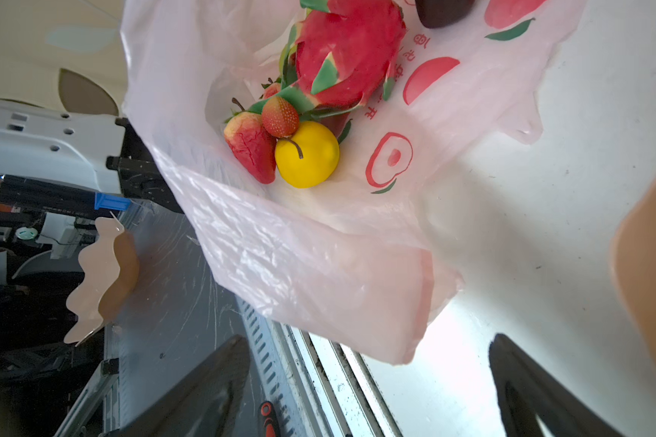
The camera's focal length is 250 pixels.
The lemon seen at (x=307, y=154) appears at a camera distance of 25.9 centimeters.
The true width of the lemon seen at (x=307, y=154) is 6.9 centimeters.
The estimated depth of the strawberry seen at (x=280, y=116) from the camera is 24.2 centimeters.
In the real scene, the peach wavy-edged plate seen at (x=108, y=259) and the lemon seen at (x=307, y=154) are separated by 57.7 centimeters, point to point.
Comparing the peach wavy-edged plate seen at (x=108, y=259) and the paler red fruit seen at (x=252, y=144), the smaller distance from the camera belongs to the paler red fruit.
